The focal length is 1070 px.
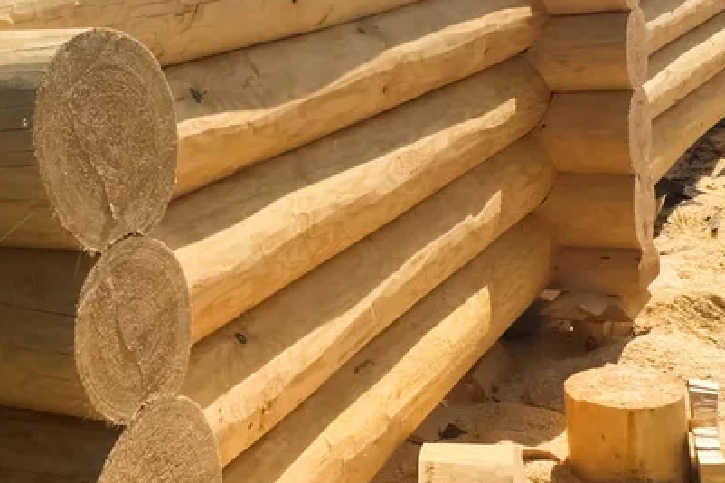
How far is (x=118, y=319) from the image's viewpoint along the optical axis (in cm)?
209

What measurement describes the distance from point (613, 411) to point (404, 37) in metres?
1.67

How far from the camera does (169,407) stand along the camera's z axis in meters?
2.27

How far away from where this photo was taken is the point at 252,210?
3141mm

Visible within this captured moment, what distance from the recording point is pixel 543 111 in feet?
18.1

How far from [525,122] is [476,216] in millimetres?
804

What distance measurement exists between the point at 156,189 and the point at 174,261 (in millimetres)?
162

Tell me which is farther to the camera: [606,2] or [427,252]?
[606,2]

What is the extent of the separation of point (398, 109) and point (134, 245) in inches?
88.9

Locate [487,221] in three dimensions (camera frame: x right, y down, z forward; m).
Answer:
(0.56, -0.09, 4.83)

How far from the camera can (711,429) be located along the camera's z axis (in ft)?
14.3

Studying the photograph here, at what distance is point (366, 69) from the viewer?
382cm

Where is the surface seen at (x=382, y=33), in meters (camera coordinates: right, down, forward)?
(0.07, -0.78, 4.03)

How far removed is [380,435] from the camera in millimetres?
3819

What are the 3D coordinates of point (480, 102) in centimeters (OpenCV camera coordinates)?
(53, -63, 484)

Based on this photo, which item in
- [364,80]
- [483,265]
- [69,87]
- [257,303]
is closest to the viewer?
[69,87]

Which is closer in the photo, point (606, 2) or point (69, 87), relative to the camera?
point (69, 87)

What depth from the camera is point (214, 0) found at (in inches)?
117

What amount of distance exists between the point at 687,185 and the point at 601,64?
343 centimetres

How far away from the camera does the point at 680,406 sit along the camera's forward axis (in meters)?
4.23

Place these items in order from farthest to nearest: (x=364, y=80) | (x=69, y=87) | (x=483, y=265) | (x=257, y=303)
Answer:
1. (x=483, y=265)
2. (x=364, y=80)
3. (x=257, y=303)
4. (x=69, y=87)

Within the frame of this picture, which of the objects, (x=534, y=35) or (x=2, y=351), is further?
(x=534, y=35)

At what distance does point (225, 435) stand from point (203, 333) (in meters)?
0.28
